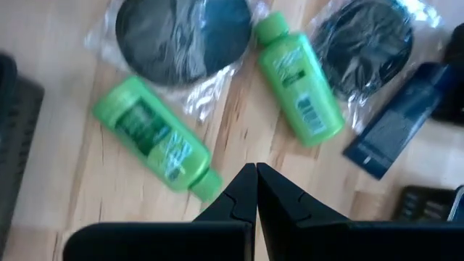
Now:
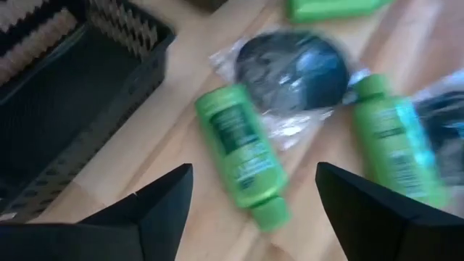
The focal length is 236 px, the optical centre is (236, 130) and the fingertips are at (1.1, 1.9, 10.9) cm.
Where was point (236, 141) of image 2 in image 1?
[150, 139]
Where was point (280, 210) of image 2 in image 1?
[213, 182]
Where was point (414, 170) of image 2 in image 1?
[316, 109]
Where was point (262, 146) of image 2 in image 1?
[177, 134]
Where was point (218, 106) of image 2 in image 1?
[118, 110]
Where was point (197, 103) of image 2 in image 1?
[96, 111]
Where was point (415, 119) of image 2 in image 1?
[314, 57]
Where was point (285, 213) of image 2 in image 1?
[218, 181]
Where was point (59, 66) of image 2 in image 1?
out of view
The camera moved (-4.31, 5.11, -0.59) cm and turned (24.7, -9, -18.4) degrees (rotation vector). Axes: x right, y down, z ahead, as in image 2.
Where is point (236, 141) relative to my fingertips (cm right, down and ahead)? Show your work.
In image 1: (150, 139)
Lens distortion: small
Corrected for the turn = (150, 139) rotated by (-24.7, 9, 18.4) degrees = (169, 220)
Disparity in y = 220 - 141 = 79 px
Pixels from centre = 220 - 130 = 90 px
Depth = (focal length * move down - pixels from centre * move ahead) / disparity = (236 * 5.11 - 90 * (-0.59)) / 79 = (1205.96 - (-53.1)) / 79 = 1259.06 / 79 = 15.9 cm
Right of the camera = (x - centre x) * depth / focal length = (236 - 236) * 15.9 / 236 = 0.0 cm
Down from the camera = (y - centre y) * depth / focal length = (141 - 130) * 15.9 / 236 = 0.7 cm
Offset = (right, down, depth) - fingertips = (0.0, 0.7, 15.9) - (1.1, 1.9, 10.9) = (-1.1, -1.2, 5.0) cm
Would the fingertips close on that exact spot? no
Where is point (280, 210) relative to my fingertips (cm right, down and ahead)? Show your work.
In image 1: (213, 182)
Lens distortion: small
Corrected for the turn = (213, 182) rotated by (-24.7, 9, 18.4) degrees = (212, 299)
Disparity in y = 299 - 210 = 89 px
Pixels from centre = 299 - 130 = 169 px
Depth = (focal length * move down - pixels from centre * move ahead) / disparity = (236 * 5.11 - 169 * (-0.59)) / 89 = (1205.96 - (-99.71)) / 89 = 1305.67 / 89 = 14.7 cm
Right of the camera = (x - centre x) * depth / focal length = (280 - 236) * 14.7 / 236 = 2.7 cm
Down from the camera = (y - centre y) * depth / focal length = (210 - 130) * 14.7 / 236 = 5.0 cm
Offset = (right, down, depth) - fingertips = (2.7, 5.0, 14.7) - (1.1, 1.9, 10.9) = (1.6, 3.1, 3.8) cm
Would the fingertips close on that exact spot? no
